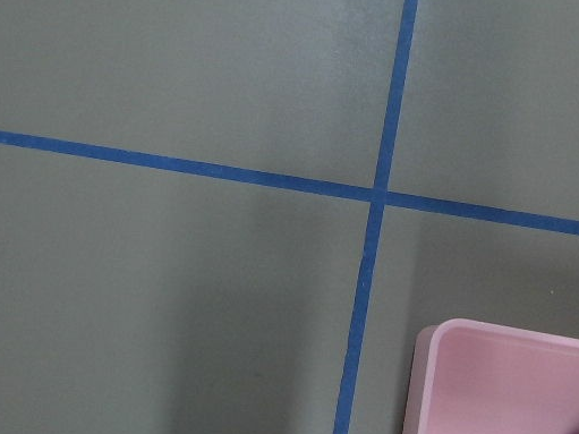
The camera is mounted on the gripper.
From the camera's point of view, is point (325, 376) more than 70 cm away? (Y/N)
N
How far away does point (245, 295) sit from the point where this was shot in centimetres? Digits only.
37.5
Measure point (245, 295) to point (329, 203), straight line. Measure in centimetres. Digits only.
8.9
